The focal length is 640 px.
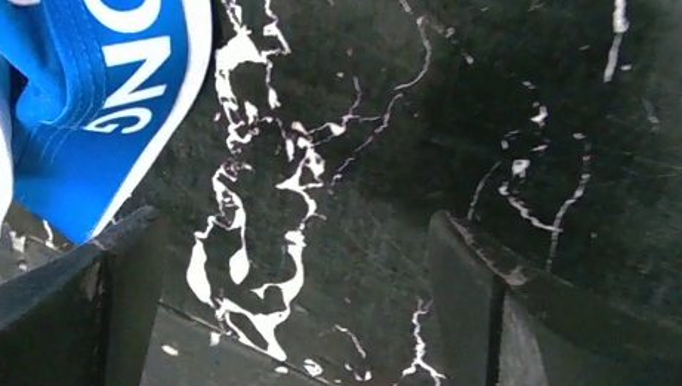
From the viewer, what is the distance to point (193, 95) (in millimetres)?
166

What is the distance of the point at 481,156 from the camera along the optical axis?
146mm

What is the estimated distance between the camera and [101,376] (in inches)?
4.22

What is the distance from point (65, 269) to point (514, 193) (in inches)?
3.77

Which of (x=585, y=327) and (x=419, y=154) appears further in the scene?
(x=419, y=154)

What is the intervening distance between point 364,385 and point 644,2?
5.57 inches

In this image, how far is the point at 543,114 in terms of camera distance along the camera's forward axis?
135 millimetres

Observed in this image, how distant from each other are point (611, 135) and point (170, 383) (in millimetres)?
204

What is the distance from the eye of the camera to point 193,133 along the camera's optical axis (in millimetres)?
180

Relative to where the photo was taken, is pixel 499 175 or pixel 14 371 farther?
pixel 499 175

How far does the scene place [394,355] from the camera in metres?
0.20

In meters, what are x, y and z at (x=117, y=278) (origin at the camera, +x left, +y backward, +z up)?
(0.040, -0.114, -0.015)

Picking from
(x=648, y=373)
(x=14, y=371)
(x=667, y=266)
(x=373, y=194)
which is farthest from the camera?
(x=373, y=194)

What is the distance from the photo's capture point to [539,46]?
0.417 ft

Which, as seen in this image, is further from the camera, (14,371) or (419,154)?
(419,154)

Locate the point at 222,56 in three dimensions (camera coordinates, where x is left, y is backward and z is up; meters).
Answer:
(0.030, -0.161, 0.035)

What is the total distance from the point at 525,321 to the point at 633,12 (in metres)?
0.07

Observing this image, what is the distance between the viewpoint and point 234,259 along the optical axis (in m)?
0.20

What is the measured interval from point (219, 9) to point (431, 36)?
0.175 ft

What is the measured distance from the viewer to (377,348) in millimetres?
196

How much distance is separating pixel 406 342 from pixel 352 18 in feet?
0.32

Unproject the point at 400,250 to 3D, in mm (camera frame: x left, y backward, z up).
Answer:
(-16, -172, -15)

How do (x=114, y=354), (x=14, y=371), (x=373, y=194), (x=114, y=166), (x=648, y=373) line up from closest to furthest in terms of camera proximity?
(x=648, y=373) → (x=14, y=371) → (x=114, y=354) → (x=373, y=194) → (x=114, y=166)
